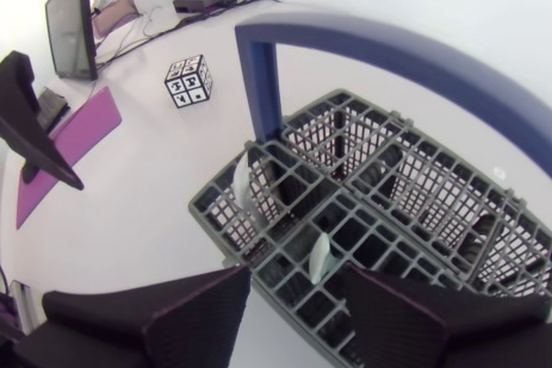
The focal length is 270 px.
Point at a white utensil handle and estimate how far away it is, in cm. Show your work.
Position in the image: (317, 253)
Edge pixels: (311, 281), (325, 233)
Apparent size = sqrt((325 - 311)^2 + (281 - 233)^2) = 50 px
True size: about 2.5 cm
Distance = focal length * true size / apparent size = 270 * 2.5 / 50 = 13.5 cm
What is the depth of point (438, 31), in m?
0.437
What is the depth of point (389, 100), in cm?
36.3
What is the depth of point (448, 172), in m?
0.155
